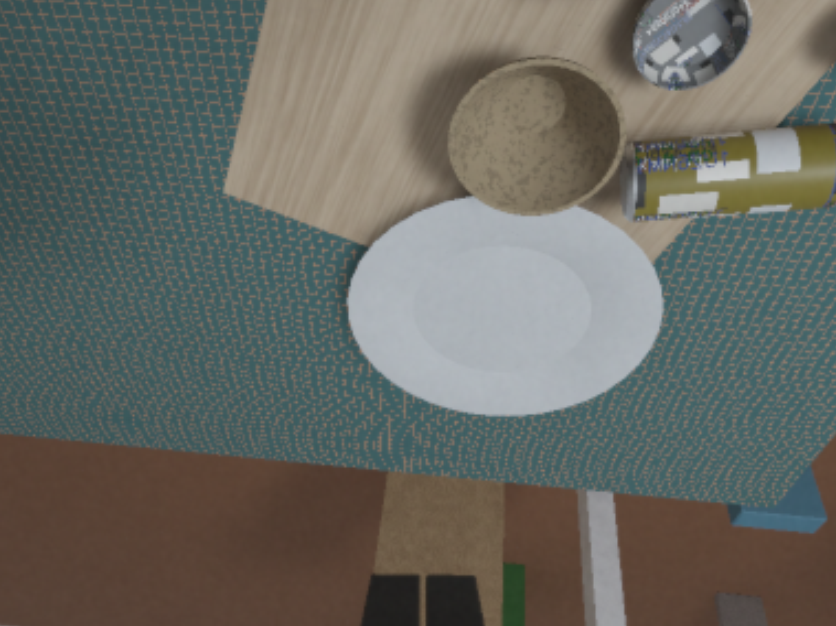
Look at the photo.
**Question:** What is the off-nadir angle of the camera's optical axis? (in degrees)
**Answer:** ~45 deg

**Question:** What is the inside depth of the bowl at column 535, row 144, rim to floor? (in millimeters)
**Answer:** ~48 mm

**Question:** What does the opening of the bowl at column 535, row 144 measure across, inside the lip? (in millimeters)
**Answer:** ~102 mm

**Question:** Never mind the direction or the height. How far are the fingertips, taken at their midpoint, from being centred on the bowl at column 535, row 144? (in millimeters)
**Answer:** ~122 mm

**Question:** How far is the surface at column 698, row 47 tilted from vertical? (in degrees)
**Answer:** ~89 deg

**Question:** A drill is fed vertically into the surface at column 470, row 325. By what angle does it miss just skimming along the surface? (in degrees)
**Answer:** ~90 deg

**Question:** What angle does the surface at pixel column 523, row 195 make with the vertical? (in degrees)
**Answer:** ~26 deg

